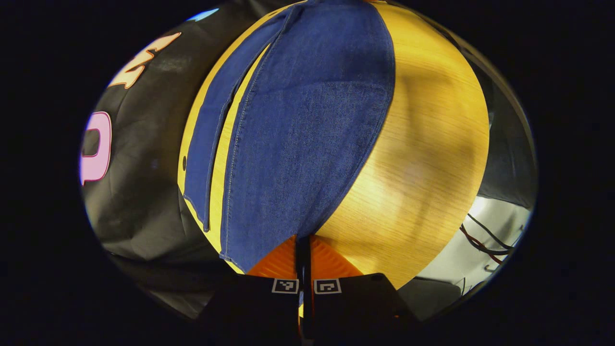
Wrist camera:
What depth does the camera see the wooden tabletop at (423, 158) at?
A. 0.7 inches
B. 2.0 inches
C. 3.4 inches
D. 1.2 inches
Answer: C
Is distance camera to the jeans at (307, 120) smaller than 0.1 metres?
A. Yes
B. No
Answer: B
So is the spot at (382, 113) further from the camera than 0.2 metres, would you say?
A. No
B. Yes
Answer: A
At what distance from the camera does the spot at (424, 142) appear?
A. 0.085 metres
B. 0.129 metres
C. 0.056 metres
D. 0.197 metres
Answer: A
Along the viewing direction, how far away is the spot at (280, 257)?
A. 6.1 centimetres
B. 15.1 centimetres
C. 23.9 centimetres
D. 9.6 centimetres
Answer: D
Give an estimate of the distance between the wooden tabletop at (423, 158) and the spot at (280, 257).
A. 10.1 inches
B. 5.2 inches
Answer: B
